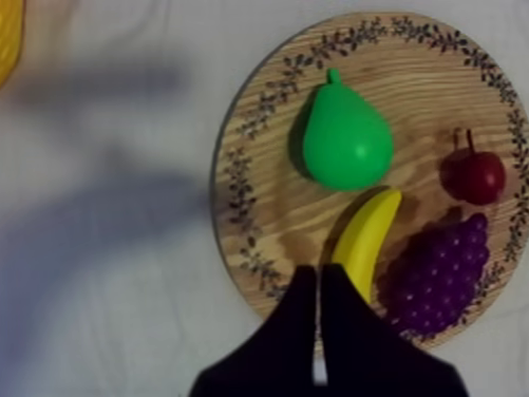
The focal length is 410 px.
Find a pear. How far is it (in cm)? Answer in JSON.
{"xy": [346, 143], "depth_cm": 30.0}
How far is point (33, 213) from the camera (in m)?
0.296
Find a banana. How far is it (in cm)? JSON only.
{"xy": [363, 242], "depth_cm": 33.3}
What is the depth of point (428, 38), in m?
0.358
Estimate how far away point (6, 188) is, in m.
0.287
